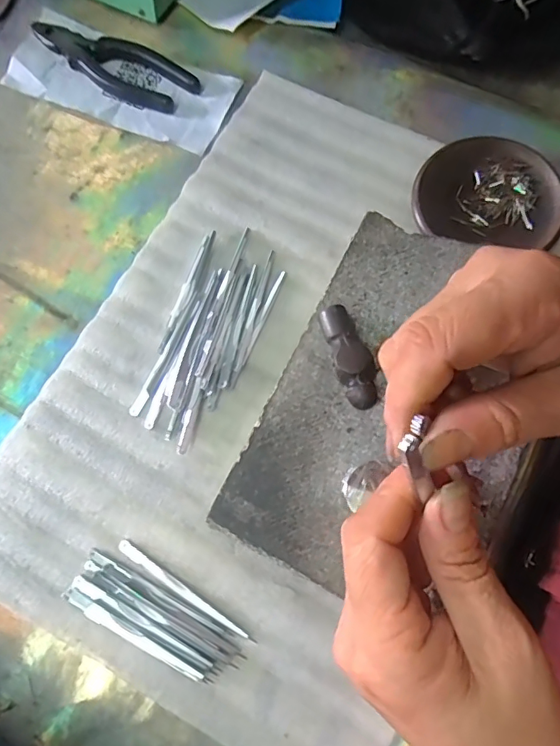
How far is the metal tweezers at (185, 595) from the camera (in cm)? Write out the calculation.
Edges: (120, 541), (249, 640)
Actual span across the view ≈ 10.8 cm
Span in pixels = √((249 − 120)² + (640 − 541)²) = 163 px
Focal length ≈ 490 px
Depth = focal length × actual span / span in pixels = 490 × 10.8 / 163 = 32.5 cm
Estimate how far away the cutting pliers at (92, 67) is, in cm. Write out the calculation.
Edges: (32, 29), (172, 99)
Actual span across the view ≈ 14.0 cm
Span in pixels = √((172 − 32)² + (99 − 29)²) = 157 px
Depth = focal length × actual span / span in pixels = 490 × 14.0 / 157 = 43.7 cm
